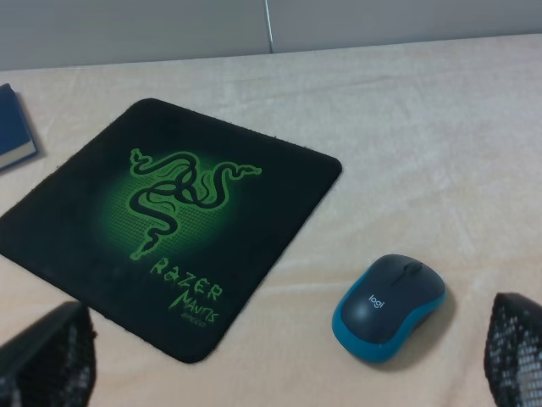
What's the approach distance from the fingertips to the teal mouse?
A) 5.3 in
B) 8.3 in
B
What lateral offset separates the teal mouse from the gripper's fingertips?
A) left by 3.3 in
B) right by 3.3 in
B
